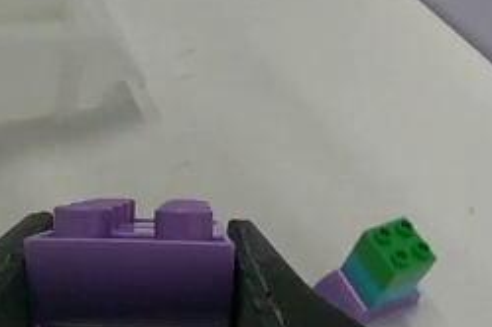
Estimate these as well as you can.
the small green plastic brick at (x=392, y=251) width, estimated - 0.035 m
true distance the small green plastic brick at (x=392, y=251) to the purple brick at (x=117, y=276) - 0.343 m
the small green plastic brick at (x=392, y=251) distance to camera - 0.430 m
